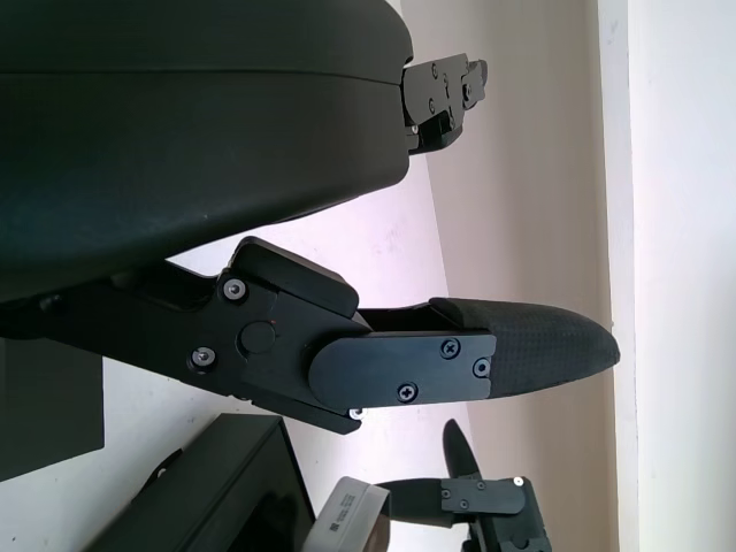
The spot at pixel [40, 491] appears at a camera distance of 149 millimetres.
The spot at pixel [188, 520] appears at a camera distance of 155 millimetres.
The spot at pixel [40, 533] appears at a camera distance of 148 millimetres.
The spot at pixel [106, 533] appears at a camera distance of 158 millimetres.
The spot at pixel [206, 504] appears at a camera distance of 160 millimetres.
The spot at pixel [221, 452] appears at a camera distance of 185 millimetres.
